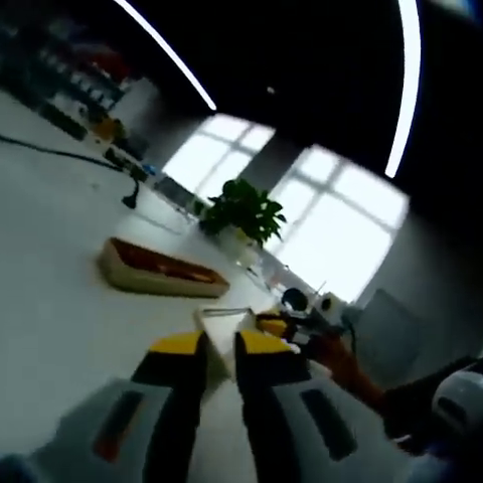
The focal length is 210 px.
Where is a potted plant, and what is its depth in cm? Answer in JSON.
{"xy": [244, 218], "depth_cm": 101.9}
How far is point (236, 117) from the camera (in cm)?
362.7
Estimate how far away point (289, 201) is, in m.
2.727
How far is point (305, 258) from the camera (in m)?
2.428
